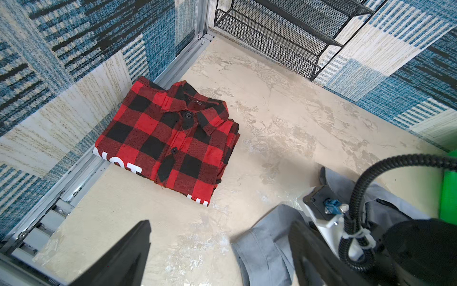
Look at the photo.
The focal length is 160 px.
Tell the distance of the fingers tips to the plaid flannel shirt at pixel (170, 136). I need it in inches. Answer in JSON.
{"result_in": 10.7}
